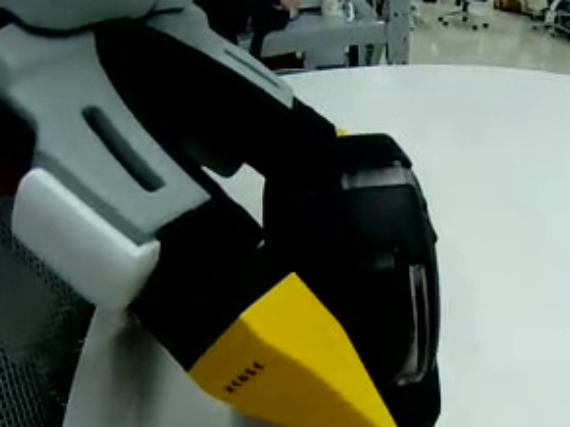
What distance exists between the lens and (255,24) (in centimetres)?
95.0

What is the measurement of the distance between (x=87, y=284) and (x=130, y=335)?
0.381 ft

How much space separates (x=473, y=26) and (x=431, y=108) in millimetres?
4296

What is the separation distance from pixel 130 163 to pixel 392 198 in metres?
0.062

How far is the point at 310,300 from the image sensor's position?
0.294ft

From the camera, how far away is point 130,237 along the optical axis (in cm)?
7.9

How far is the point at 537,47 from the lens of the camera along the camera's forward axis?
10.259 ft

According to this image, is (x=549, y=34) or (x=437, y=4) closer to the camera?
(x=549, y=34)

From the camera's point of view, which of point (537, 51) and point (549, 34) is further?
point (549, 34)

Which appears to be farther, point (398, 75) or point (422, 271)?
point (398, 75)

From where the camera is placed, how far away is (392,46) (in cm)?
89.4

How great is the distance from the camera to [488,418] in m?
0.120

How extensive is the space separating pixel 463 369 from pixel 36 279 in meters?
0.216

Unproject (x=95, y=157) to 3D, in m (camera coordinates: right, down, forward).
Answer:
(-0.040, -0.014, 0.082)

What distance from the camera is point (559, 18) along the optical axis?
357.2 centimetres

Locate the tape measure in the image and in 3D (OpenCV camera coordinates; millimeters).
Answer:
[388,216], at (25, 0, 97)

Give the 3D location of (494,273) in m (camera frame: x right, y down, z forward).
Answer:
(0.097, 0.025, 0.175)

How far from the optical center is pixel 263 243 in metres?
0.098
